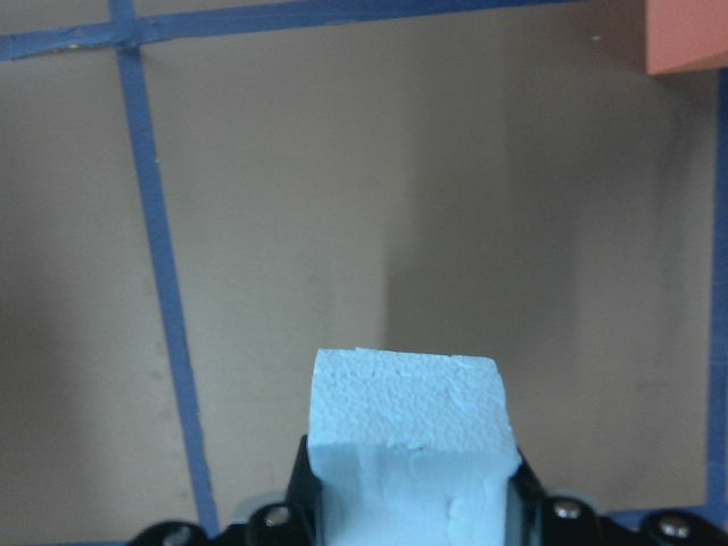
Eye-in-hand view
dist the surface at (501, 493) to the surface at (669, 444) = 15.5 centimeters
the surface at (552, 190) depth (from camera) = 22.1 centimeters
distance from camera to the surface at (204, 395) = 24.4 centimeters
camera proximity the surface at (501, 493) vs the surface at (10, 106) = the surface at (501, 493)
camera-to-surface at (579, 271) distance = 22.7 centimeters
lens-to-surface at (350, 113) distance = 21.7 centimeters
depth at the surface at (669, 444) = 24.2 centimeters
